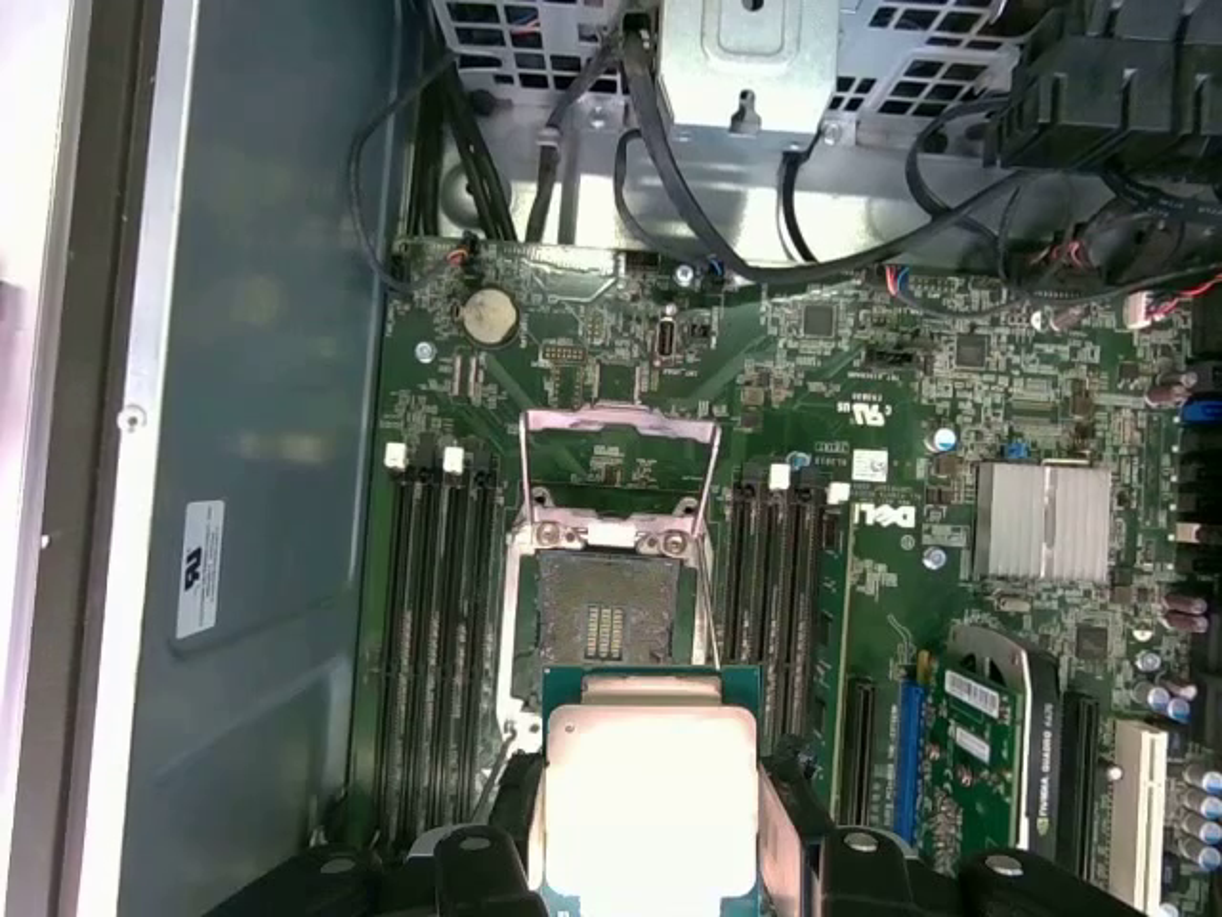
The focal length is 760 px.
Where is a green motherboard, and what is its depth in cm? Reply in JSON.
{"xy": [829, 486], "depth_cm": 26.7}
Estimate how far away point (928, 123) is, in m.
0.30
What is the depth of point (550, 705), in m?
0.15
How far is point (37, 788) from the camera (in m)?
0.13
